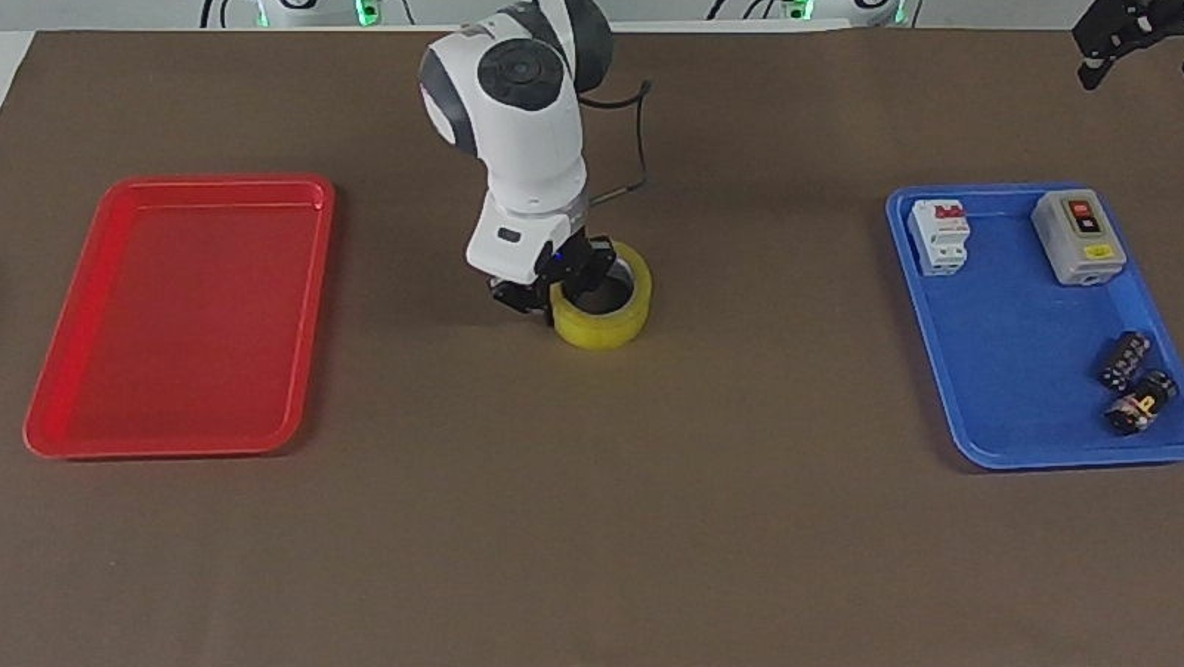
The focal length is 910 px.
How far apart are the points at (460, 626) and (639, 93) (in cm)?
67.4
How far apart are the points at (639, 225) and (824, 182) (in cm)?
23.6
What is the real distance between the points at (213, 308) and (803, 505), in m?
0.648
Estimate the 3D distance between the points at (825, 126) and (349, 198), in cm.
59.8
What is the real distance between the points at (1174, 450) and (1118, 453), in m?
0.055
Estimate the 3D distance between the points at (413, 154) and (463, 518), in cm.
45.4
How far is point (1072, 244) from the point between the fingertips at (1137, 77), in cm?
29.0
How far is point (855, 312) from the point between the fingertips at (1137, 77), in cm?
36.7
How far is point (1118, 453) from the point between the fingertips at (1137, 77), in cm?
37.7
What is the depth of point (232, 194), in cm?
105.5
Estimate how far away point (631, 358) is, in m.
0.963
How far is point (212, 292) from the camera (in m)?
0.993
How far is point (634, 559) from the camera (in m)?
0.842
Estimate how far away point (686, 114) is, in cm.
116.4
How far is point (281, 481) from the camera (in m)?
0.877
